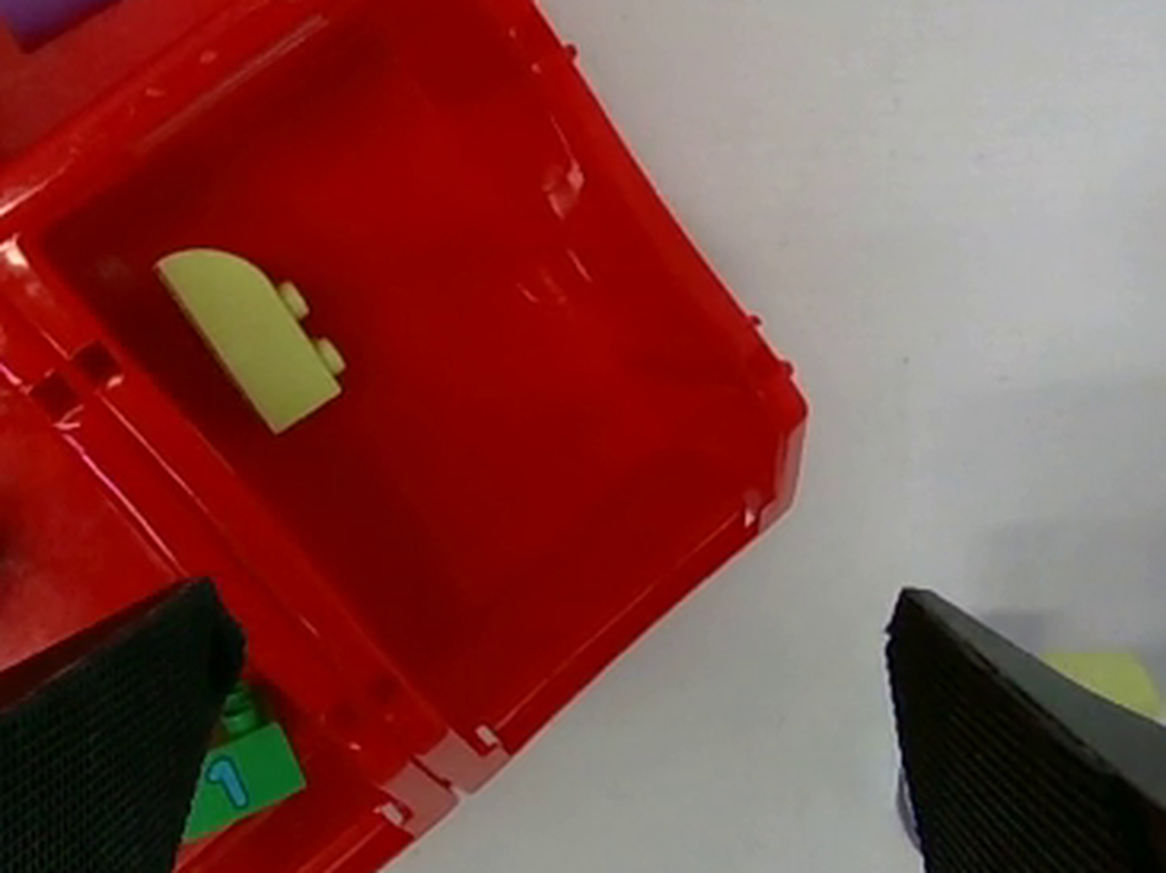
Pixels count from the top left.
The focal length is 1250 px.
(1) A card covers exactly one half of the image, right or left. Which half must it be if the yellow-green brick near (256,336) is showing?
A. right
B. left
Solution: A. right
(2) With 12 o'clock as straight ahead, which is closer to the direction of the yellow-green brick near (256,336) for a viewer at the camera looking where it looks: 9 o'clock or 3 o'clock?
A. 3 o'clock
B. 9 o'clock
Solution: B. 9 o'clock
